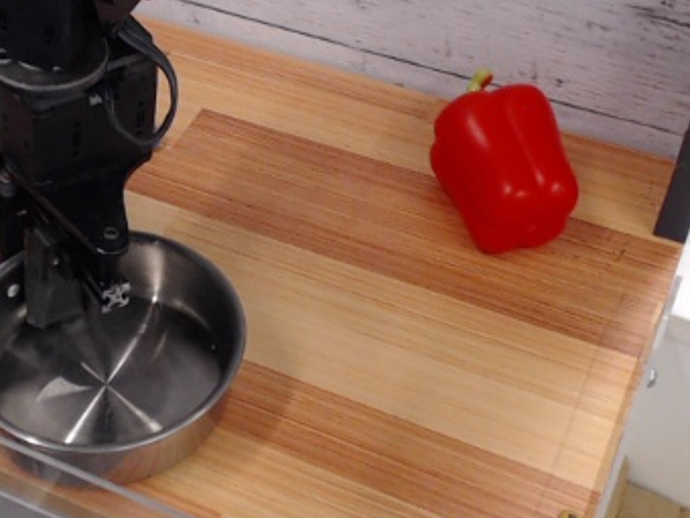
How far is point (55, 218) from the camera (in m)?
0.430
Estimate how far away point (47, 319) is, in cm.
44.4
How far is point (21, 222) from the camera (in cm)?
46.9
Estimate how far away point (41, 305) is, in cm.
44.4
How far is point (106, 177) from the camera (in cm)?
42.0
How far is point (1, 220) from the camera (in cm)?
46.2
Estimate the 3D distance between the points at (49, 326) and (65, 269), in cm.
3.4
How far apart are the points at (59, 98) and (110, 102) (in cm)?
2.0
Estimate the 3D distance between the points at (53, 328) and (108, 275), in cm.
4.8
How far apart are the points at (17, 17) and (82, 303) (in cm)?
11.9
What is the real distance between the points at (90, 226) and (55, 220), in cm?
3.1
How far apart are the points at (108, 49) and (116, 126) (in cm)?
2.9
